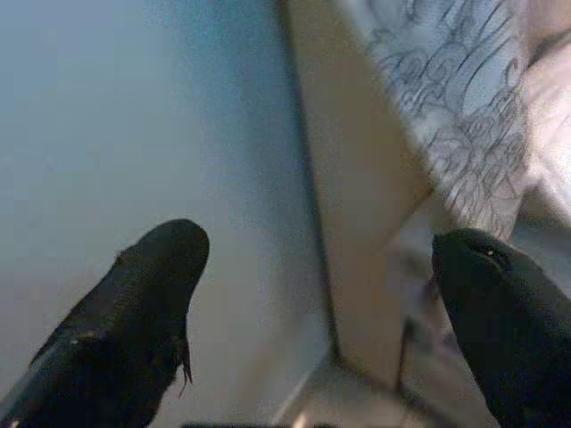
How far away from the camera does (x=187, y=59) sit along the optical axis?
28.0 centimetres

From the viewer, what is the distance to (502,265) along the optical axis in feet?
0.25

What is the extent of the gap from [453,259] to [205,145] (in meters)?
0.27

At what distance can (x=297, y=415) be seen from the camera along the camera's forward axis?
2.526 feet

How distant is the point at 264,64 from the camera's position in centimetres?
34.1

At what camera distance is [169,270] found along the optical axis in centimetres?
7.9

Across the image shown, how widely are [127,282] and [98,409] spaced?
0.02m

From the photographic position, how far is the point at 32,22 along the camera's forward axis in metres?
0.20

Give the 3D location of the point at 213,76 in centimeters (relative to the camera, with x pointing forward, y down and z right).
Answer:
(30.4, -11.5, -5.9)

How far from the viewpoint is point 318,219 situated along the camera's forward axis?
472mm

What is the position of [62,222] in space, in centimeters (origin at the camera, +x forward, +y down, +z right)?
(25.4, 0.5, -15.3)

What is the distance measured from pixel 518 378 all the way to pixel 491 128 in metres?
0.19

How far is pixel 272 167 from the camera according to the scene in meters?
0.41

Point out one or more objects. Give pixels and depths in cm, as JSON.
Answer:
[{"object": "blue wall", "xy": [135, 117], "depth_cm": 26.5}]

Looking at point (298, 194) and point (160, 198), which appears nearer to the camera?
point (160, 198)

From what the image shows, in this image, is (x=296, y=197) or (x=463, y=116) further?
(x=296, y=197)
